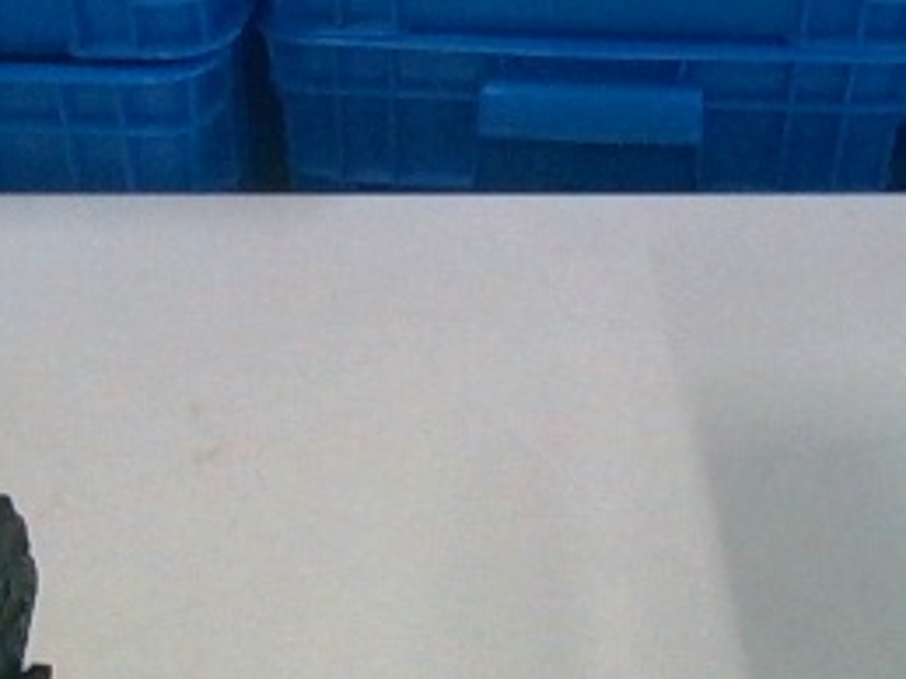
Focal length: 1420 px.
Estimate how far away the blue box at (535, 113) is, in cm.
67.5
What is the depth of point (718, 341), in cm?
54.3
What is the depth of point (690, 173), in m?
0.68
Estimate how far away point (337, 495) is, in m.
0.47
